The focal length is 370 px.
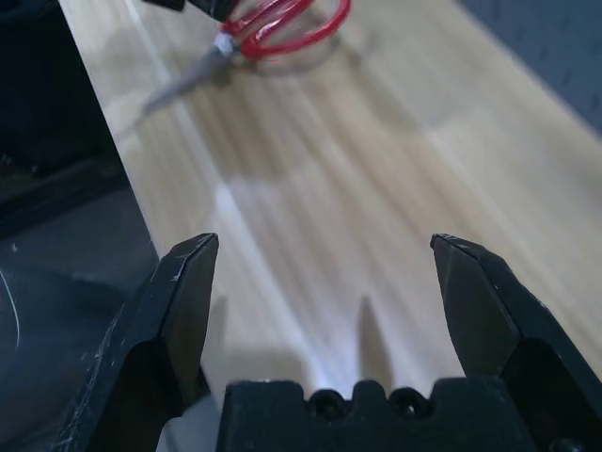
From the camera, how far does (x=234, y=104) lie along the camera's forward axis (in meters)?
0.260

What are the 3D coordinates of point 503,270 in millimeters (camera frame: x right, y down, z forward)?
(53, 12, 96)

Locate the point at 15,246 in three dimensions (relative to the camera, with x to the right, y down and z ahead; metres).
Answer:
(-0.646, 0.050, 0.839)

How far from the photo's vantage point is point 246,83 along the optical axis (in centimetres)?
26.9

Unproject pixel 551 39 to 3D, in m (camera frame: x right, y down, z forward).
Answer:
(0.169, -0.124, 0.250)

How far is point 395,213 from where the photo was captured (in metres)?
0.222

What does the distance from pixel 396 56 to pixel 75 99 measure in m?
0.745

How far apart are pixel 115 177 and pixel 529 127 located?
0.820 m

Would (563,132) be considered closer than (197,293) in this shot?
No

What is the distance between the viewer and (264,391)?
0.061 m

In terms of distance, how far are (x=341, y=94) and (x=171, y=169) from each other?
0.128 metres

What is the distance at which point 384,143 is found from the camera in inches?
9.62

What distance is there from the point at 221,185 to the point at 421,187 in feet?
0.403

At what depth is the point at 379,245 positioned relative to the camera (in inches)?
8.36

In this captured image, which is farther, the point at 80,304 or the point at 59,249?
the point at 59,249

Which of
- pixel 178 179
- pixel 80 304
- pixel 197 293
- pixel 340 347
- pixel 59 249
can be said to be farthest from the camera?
pixel 59 249

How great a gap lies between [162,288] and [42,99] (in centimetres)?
85.5

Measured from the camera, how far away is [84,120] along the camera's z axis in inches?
32.52

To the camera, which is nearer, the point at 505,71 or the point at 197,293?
the point at 197,293

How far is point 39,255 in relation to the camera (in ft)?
2.717

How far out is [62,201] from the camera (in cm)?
81.7

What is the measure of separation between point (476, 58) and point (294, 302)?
22.8cm

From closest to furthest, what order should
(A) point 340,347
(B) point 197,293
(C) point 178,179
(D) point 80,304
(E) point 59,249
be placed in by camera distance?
(B) point 197,293 < (A) point 340,347 < (C) point 178,179 < (D) point 80,304 < (E) point 59,249
